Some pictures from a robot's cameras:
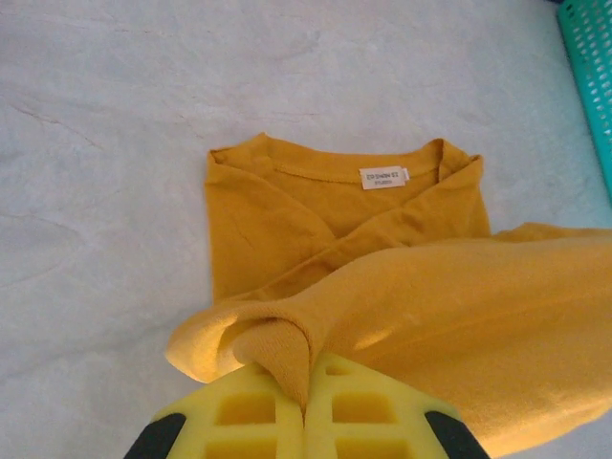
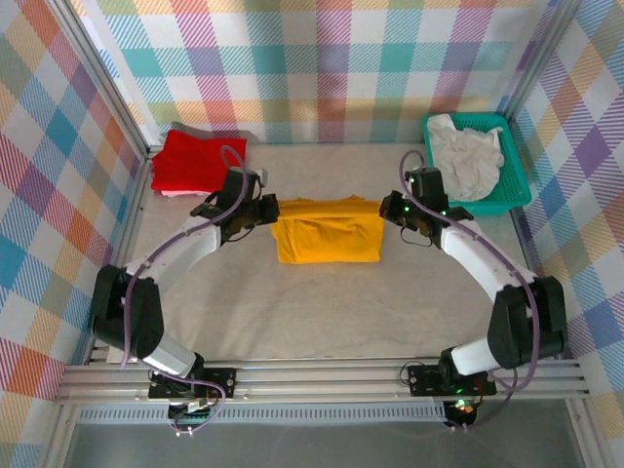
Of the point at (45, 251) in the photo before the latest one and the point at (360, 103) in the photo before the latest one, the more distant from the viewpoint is the point at (360, 103) in the photo before the latest one.
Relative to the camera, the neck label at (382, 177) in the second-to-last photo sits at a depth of 30.5 cm.
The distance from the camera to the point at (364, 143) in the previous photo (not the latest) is 30.8 cm.
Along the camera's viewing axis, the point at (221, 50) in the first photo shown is 27.6 cm out.
